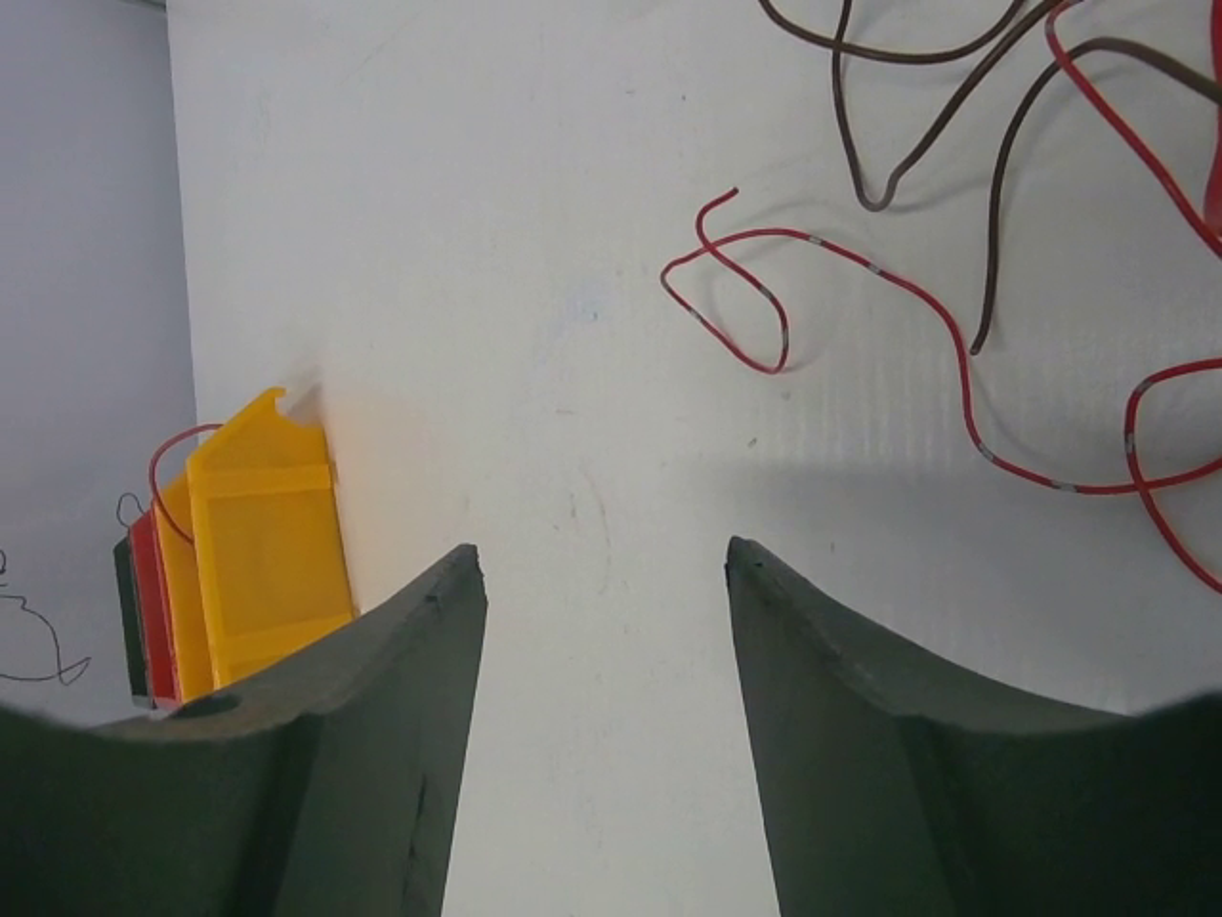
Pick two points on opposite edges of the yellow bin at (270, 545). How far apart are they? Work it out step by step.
True size: about 7.6 cm
Edge pixels: (195, 546), (337, 523)
Size in the image = sqrt((337 - 195)^2 + (546 - 523)^2) = 144 px
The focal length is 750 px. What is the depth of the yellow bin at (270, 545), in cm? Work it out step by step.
Depth = focal length * true size / size in the image = 750 * 7.6 / 144 = 39.6 cm
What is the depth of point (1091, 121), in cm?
13.8
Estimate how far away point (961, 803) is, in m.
0.051
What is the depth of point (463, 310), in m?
0.317
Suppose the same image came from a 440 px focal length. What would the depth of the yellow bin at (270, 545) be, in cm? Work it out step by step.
Depth = focal length * true size / size in the image = 440 * 7.6 / 144 = 23.2 cm
